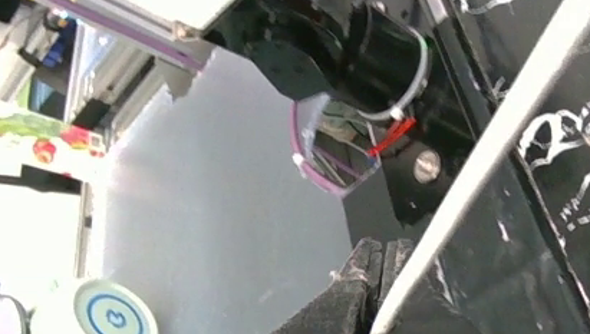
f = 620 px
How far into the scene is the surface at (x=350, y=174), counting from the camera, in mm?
433 mm
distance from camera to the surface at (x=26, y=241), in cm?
239.1 cm
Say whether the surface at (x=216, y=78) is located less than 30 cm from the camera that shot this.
no
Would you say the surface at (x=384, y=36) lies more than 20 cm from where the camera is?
yes
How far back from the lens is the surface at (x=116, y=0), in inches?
26.2 in
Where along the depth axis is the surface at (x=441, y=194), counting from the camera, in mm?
351 mm
